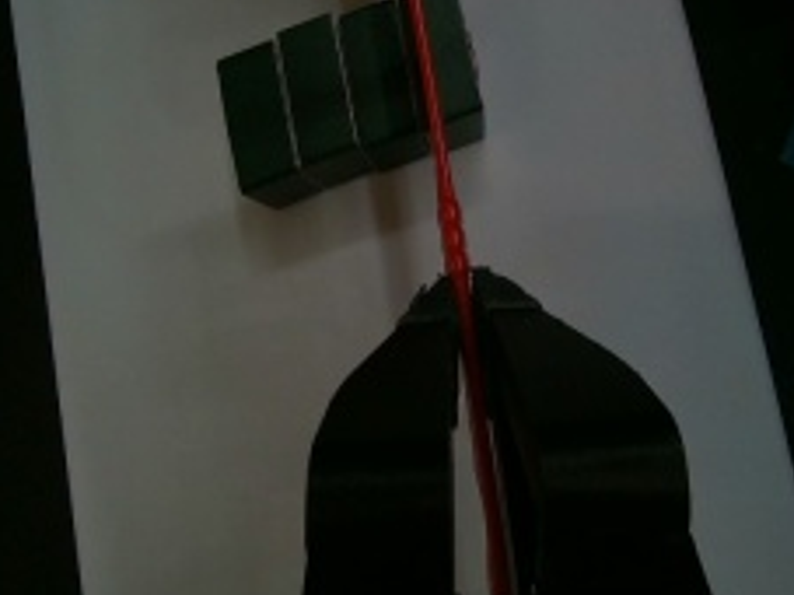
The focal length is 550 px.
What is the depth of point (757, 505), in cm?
17.9
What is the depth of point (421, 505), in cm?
7.1
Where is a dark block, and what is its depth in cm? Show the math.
Position in the image: (330, 152)
Edges: (293, 109), (347, 95)
Size in the image = sqrt((347 - 293)**2 + (109 - 95)**2) = 56 px
Real size ~ 1.7 cm
Distance from the camera = focal length * real size / size in the image = 550 * 1.7 / 56 = 16.7 cm
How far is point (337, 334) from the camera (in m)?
0.191
